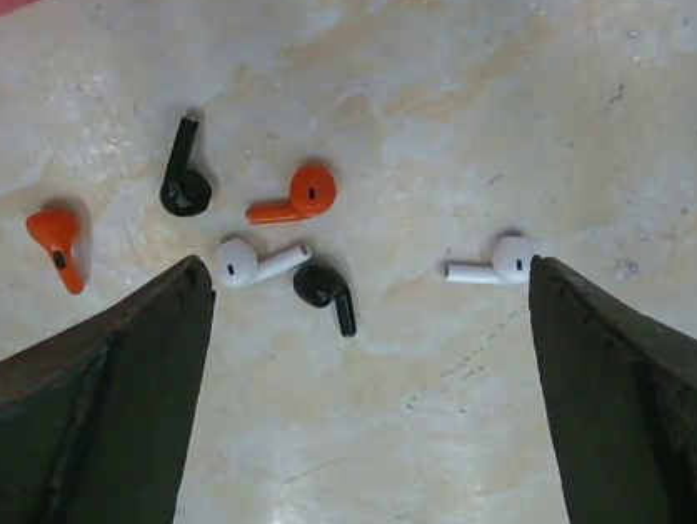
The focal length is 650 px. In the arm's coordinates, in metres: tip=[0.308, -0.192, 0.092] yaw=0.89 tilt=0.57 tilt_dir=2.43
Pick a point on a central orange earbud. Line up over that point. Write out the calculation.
Central orange earbud: pixel (297, 196)
Going straight down, the gripper lands at: (371, 181)
Gap right in the picture ~ -0.024 m
Gap up in the picture ~ -0.002 m
Picture right, in the arm's axes = (cos(yaw), sin(yaw)) = (cos(0.89), sin(0.89)) = (0.629, 0.777)
Picture up, in the arm's axes = (-sin(yaw), cos(yaw)) = (-0.777, 0.629)
Move = gap right * picture right + gap up * picture up = -0.024 * (0.629, 0.777) + (-0.002) * (-0.777, 0.629) = (-0.014, -0.020) m
New position = tip + move = (0.308, -0.192) + (-0.014, -0.020) = (0.294, -0.212) m
Distance to move = sqrt((-0.014)**2 + (-0.020)**2) = 0.024 m
Lined up to begin with (within 0.02 m)? 0.024 >= 0.02, so no
